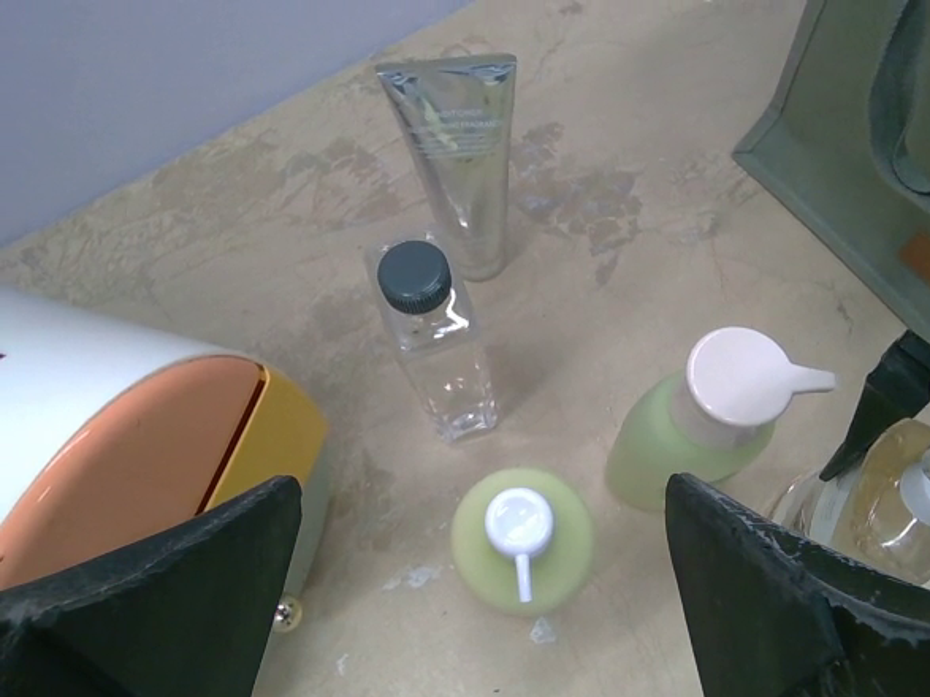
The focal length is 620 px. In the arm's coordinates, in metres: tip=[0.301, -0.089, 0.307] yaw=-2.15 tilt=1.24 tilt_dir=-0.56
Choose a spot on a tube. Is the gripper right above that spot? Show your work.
Tube: at (457, 151)
Going straight down, the gripper lands at: (508, 560)
Gap right in the image ≈ -0.033 m
Gap up in the image ≈ 0.245 m
Image right, in the arm's axes = (cos(yaw), sin(yaw)) = (cos(-2.15), sin(-2.15)) = (-0.547, -0.837)
Image up, in the arm's axes = (-sin(yaw), cos(yaw)) = (0.837, -0.547)
Move = gap right * image right + gap up * image up = -0.033 * (-0.547, -0.837) + 0.245 * (0.837, -0.547) = (0.223, -0.106) m
Target = tip + move = (0.301, -0.089) + (0.223, -0.106) = (0.524, -0.195) m
Distance to move = sqrt(0.223^2 + (-0.106)^2) = 0.247 m
Lined up (within 0.02 m)? 0.247 >= 0.02, so no
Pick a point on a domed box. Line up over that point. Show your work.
Domed box: at (129, 460)
Going straight down, the gripper lands at: (508, 560)
Gap right in the image ≈ -0.135 m
Gap up in the image ≈ 0.028 m
Image right, in the arm's axes = (cos(yaw), sin(yaw)) = (cos(-2.15), sin(-2.15)) = (-0.547, -0.837)
Image up, in the arm's axes = (-sin(yaw), cos(yaw)) = (0.837, -0.547)
Move = gap right * image right + gap up * image up = -0.135 * (-0.547, -0.837) + 0.028 * (0.837, -0.547) = (0.097, 0.098) m
Target = tip + move = (0.301, -0.089) + (0.097, 0.098) = (0.398, 0.009) m
Distance to move = sqrt(0.097^2 + 0.098^2) = 0.138 m
Lined up before moving (within 0.02 m)? 0.138 >= 0.02, so no
